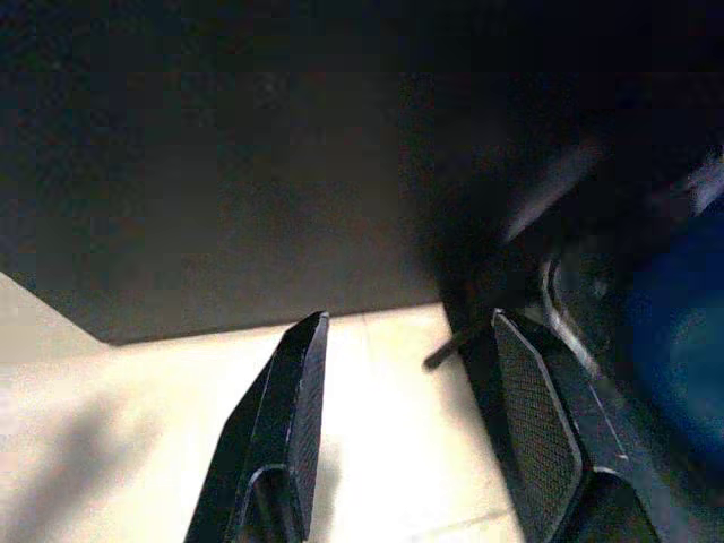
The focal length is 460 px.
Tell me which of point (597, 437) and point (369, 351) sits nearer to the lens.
Point (597, 437).
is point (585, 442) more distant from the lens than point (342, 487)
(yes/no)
No.
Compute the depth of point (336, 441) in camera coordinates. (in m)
0.643 metres.
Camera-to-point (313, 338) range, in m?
0.096 metres.
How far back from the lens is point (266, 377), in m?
0.085 metres.
